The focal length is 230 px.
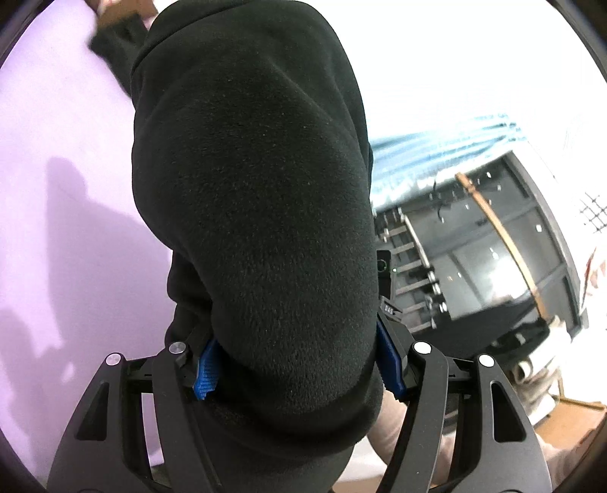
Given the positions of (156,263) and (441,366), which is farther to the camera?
(156,263)

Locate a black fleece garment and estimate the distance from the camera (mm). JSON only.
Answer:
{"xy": [257, 196], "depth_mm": 70}

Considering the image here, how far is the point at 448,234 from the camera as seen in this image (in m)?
1.410

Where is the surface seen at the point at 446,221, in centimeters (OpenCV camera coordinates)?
(105.5, -18.6, 144.5)

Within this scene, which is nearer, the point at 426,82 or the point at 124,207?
the point at 124,207

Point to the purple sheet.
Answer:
(64, 189)

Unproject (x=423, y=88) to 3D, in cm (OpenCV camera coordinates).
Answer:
(82.0, -105.9, 113.2)

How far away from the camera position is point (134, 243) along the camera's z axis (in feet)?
1.073

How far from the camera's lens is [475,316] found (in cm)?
100.5

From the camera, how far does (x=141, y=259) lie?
330 mm

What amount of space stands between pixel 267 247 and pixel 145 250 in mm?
377

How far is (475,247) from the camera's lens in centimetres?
129.3

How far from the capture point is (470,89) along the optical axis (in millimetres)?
1078

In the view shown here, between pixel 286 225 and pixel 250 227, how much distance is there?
0.44 inches

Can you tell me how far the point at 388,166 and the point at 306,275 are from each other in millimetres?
1598

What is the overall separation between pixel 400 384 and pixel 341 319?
0.032m

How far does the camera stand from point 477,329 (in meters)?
0.934

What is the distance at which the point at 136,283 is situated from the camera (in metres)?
0.304

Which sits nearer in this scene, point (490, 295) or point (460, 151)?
point (490, 295)
